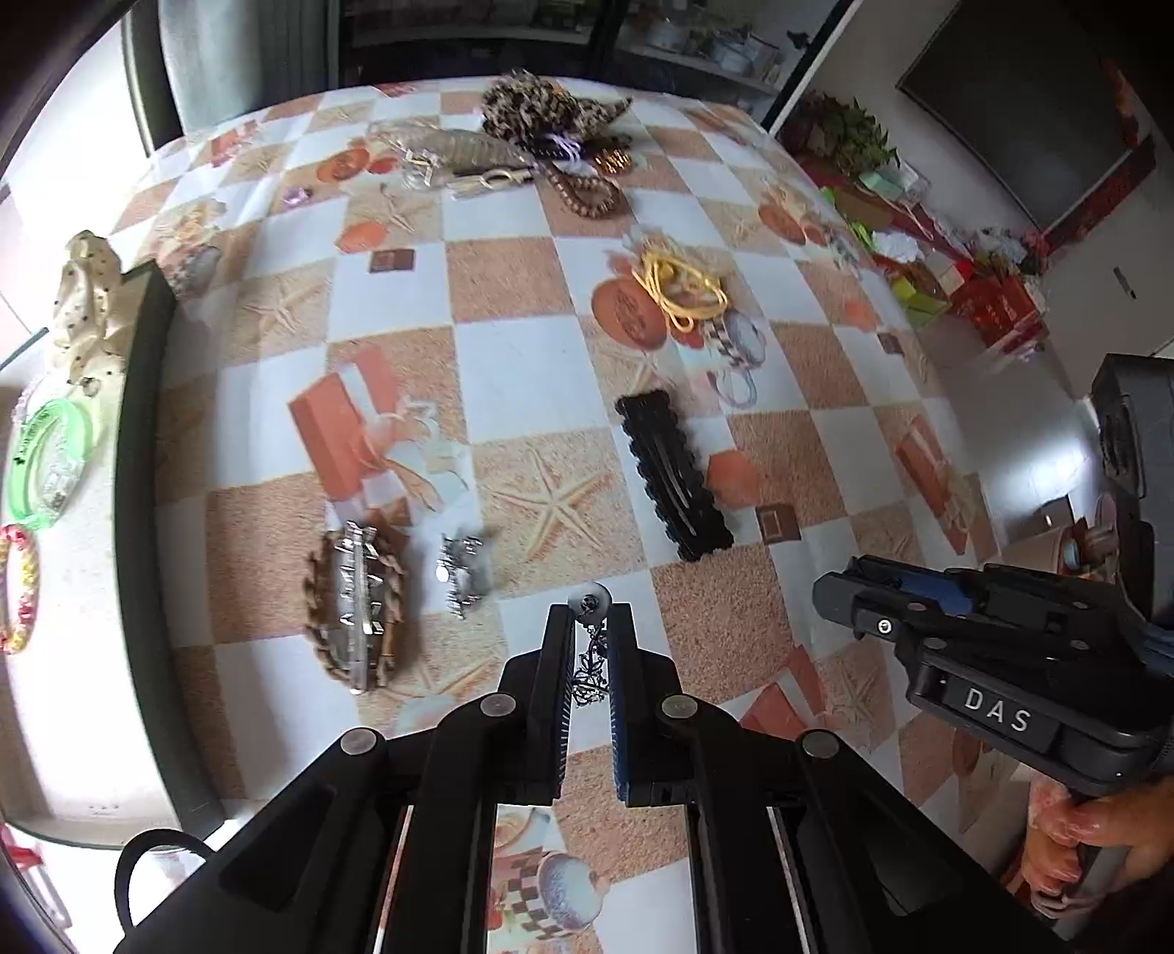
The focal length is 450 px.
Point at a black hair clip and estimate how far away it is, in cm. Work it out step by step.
Position in the image: (673, 476)
Endpoints: (635, 394), (707, 554)
Apparent span = √((707 − 635)² + (554 − 394)²) = 175 px
Physical span ≈ 7.9 cm
Distance = focal length × physical span / apparent span = 450 × 7.9 / 175 = 20.3 cm
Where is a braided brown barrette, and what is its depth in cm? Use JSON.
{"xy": [357, 607], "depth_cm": 15.4}
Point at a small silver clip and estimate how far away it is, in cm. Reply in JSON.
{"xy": [461, 574], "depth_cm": 16.9}
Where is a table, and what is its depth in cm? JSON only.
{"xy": [513, 278], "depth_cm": 22.1}
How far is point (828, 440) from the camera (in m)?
0.242
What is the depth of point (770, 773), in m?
0.064
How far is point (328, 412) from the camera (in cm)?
17.4
